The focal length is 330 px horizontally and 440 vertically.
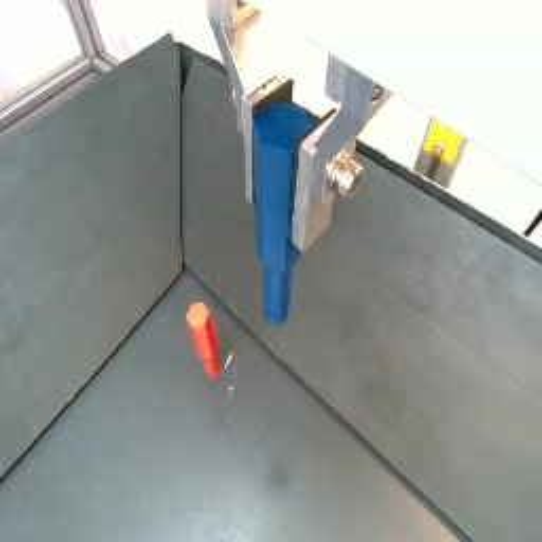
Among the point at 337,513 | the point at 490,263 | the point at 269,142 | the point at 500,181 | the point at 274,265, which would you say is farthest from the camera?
the point at 500,181

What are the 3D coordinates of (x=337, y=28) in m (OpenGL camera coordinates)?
(0.018, 0.045, -0.080)

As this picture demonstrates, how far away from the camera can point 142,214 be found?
16.96 inches

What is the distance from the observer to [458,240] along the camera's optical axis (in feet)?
1.018

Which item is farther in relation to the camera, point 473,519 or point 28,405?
point 28,405

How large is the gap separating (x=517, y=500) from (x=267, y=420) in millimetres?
240

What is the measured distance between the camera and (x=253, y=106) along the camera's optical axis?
0.120m

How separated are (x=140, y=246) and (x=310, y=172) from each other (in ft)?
1.195

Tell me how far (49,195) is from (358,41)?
0.395 metres

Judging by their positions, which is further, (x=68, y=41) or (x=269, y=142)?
(x=68, y=41)

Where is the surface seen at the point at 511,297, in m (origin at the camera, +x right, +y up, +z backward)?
(0.219, -0.016, -0.291)

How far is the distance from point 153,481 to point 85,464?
78 millimetres

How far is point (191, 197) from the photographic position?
0.458m

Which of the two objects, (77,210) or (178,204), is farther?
(178,204)

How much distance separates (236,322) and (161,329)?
97mm

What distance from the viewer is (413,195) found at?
32.6 cm

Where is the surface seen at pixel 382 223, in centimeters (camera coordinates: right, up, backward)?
(12.1, 3.9, -34.1)

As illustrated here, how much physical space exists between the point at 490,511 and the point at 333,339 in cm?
18.5

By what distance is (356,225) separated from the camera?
0.354 meters

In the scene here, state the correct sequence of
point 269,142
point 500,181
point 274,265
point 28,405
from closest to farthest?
point 269,142 → point 274,265 → point 28,405 → point 500,181

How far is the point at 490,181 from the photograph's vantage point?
43.0cm

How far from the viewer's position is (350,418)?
0.363m

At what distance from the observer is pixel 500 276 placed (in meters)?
0.294
